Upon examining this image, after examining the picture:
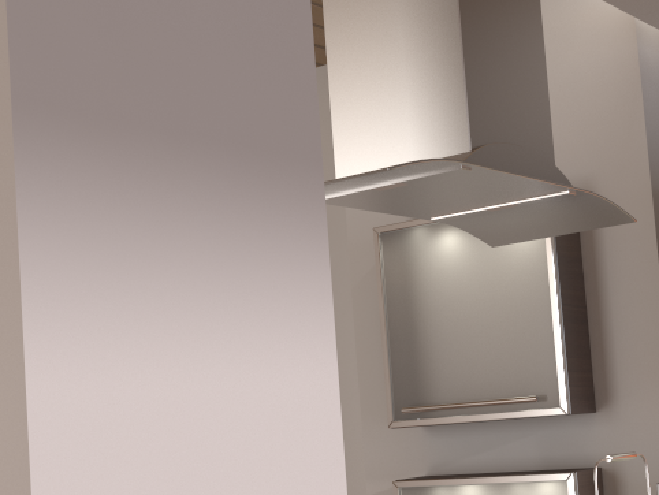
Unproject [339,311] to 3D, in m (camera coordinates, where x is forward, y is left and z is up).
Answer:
(4.08, -0.04, -0.21)

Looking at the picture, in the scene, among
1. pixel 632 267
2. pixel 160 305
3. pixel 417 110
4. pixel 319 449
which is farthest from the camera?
pixel 632 267

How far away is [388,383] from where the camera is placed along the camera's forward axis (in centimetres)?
353

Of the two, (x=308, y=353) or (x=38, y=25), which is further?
(x=308, y=353)

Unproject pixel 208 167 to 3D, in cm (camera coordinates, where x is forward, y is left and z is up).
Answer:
(120, 12, 8)

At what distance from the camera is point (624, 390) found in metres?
3.23

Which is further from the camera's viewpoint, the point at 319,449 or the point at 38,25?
the point at 319,449

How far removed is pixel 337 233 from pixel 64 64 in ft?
9.97

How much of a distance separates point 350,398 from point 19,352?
3.07 meters

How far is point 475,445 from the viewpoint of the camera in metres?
3.52

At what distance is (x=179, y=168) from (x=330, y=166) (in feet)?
9.82

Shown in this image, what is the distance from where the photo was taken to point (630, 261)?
3248mm

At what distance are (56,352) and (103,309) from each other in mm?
64

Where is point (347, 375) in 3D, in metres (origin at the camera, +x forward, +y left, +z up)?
(4.04, -0.06, -0.43)

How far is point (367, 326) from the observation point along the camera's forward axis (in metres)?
3.81

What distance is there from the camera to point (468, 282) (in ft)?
11.1

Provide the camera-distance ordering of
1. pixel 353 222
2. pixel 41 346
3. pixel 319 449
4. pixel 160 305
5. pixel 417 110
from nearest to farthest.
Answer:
pixel 41 346, pixel 160 305, pixel 319 449, pixel 417 110, pixel 353 222

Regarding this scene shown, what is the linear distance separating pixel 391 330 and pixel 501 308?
379 millimetres

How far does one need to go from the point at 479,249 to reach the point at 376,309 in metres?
0.53

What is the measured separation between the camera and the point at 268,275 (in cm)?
124

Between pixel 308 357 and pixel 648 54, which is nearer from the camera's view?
pixel 308 357

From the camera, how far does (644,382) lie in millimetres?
3194

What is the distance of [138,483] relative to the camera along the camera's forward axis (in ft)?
3.50
